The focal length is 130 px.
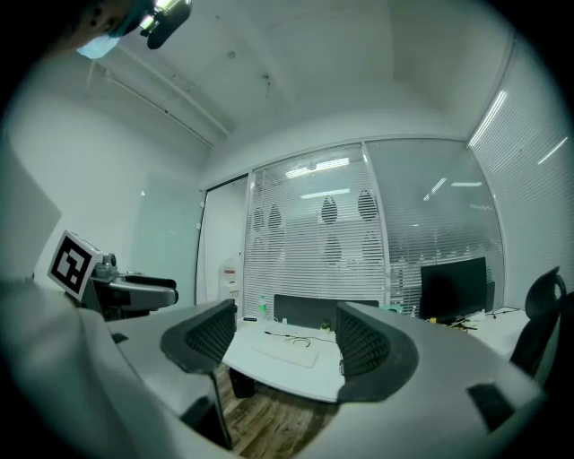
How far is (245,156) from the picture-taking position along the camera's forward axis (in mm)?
1610

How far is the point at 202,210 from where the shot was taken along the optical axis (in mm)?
1779

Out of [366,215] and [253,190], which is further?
[253,190]

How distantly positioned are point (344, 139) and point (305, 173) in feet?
1.741

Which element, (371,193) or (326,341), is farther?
(371,193)

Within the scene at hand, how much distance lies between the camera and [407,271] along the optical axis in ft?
2.436

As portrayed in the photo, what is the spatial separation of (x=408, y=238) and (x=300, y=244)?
0.847 metres

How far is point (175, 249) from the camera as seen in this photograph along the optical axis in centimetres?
142.3

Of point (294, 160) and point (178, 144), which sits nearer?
point (294, 160)

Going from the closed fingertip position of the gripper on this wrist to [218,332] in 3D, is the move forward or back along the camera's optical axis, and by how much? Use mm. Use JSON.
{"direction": "back", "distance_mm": 42}

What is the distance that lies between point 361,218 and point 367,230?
108 millimetres

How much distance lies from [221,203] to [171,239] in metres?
0.871

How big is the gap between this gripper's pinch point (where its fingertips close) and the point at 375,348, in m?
0.078

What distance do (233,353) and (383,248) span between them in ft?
3.743

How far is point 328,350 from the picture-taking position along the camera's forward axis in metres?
0.600

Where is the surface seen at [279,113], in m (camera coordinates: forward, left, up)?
(1.575, 0.115, 1.753)

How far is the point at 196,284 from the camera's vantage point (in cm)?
159.0

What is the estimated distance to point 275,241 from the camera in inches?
49.29

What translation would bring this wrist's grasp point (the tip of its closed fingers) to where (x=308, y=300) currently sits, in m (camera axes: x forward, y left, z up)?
(0.831, -0.160, -0.439)

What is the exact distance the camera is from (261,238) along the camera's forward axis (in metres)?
1.322

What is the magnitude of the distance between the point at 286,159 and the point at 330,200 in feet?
2.190

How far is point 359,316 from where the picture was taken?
6.4 centimetres

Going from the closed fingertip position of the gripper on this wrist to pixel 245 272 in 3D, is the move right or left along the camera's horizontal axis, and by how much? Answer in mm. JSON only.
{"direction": "left", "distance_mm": 406}

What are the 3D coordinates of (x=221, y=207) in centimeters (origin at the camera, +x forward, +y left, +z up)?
(195.5, 102.5, 41.5)

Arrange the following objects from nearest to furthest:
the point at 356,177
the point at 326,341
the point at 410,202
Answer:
the point at 326,341 → the point at 410,202 → the point at 356,177

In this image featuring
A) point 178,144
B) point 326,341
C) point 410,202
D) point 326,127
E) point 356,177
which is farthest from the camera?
point 178,144

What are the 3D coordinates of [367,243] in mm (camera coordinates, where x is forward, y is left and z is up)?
(925, -597, -68)
